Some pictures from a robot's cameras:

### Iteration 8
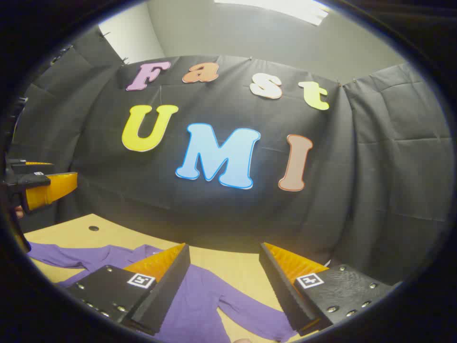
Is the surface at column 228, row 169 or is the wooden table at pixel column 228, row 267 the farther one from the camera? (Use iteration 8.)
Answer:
surface at column 228, row 169
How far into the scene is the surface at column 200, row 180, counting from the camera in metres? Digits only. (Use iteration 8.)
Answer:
0.653

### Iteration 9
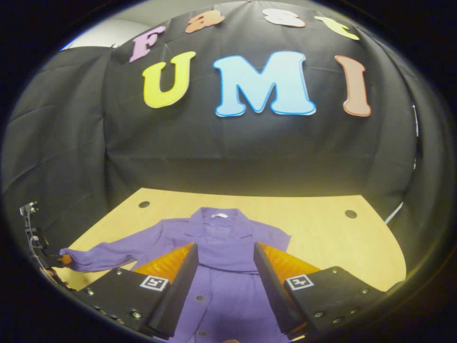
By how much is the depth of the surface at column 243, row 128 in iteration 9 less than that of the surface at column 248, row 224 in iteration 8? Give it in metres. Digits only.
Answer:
0.128

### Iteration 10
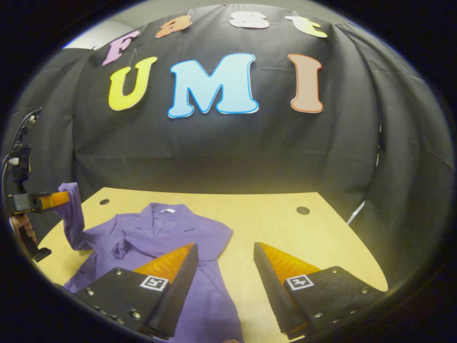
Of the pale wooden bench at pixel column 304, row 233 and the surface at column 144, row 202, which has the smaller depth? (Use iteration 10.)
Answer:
pale wooden bench at pixel column 304, row 233

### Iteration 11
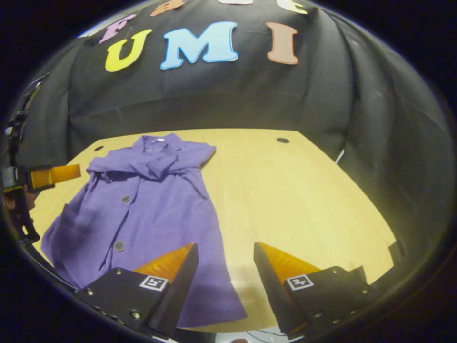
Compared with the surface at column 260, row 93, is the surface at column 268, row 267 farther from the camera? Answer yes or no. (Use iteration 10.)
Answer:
No.
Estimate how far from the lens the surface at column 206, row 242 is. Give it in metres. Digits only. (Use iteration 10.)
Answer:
0.329
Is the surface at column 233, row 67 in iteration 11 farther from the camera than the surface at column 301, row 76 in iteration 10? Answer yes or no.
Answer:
Yes.
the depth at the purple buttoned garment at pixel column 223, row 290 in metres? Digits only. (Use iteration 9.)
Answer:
0.214
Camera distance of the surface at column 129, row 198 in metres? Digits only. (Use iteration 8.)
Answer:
0.635
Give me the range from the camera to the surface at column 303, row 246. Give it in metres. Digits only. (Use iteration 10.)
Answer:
0.321
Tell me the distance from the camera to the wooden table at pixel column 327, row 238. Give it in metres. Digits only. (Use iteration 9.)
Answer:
0.325
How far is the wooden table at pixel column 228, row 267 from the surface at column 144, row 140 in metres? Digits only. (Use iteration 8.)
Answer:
0.744
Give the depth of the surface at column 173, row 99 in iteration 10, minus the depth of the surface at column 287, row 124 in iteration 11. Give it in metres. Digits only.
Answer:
-0.143
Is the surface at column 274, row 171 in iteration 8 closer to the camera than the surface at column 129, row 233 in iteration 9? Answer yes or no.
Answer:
No.
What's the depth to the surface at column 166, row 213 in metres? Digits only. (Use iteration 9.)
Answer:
0.519
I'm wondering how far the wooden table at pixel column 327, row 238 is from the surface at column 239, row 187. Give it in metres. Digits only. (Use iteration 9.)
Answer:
0.396
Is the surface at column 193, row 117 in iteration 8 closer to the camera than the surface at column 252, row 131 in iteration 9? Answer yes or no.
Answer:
No.
